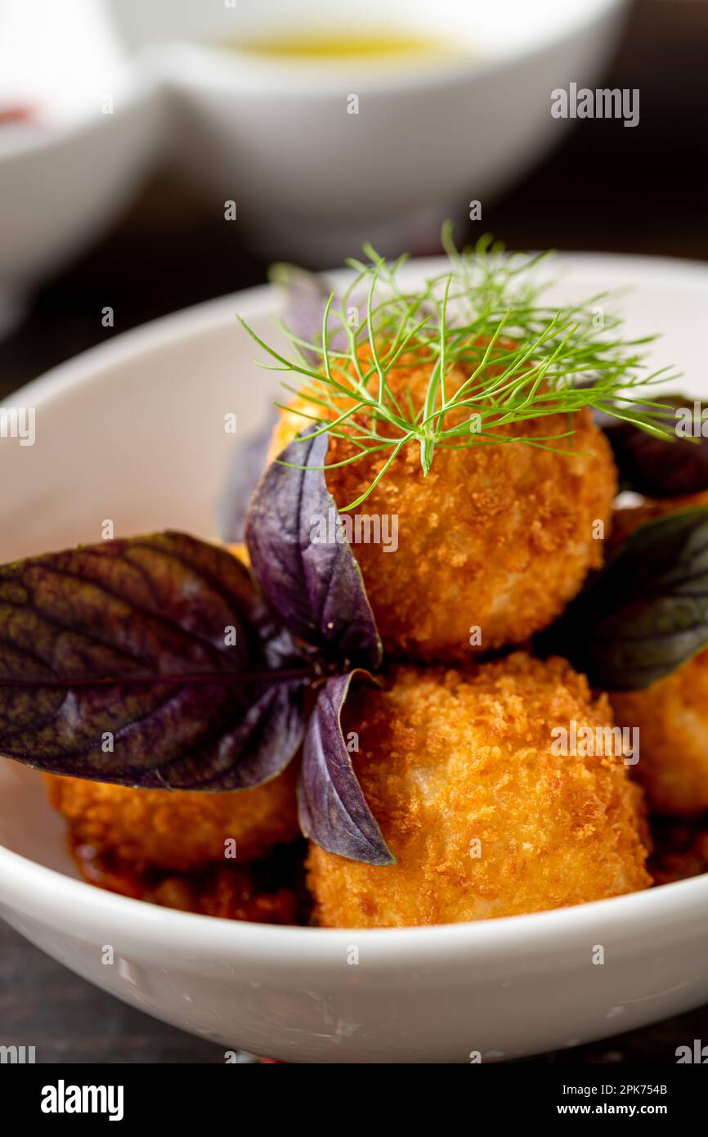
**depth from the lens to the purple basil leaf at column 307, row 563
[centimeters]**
24.6cm or so.

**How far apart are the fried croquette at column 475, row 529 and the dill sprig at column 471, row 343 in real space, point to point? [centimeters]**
Somewhere around 2.7cm.

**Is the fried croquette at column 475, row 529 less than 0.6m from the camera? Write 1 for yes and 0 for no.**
1

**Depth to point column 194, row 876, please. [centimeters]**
That's 27.5cm.

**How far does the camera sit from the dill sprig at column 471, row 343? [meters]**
Close to 0.261m.

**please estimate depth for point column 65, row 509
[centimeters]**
The depth is 31.5cm.

